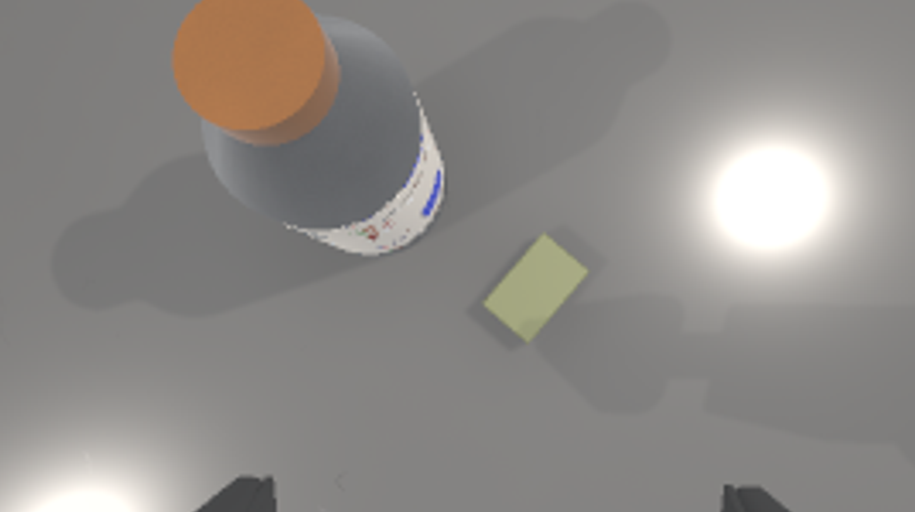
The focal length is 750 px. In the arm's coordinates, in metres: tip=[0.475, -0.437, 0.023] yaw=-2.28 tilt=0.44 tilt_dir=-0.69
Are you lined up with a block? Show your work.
Block: at (534, 288)
Where the gripper would land: (500, 431)
Offset right in the image ≈ 0.011 m
Offset up in the image ≈ 0.053 m
Image right, in the arm's axes = (cos(yaw), sin(yaw)) = (cos(-2.28), sin(-2.28)) = (-0.651, -0.759)
Image up, in the arm's axes = (-sin(yaw), cos(yaw)) = (0.759, -0.651)
Move = offset right · image right + offset up · image up = 0.011 · (-0.651, -0.759) + 0.053 · (0.759, -0.651) = (0.033, -0.043) m
Target = tip + move = (0.475, -0.437) + (0.033, -0.043) = (0.508, -0.480) m
Distance to move = √(0.033² + (-0.043)²) = 0.054 m
Lined up (within 0.02 m)? 0.054 ≥ 0.02, so no
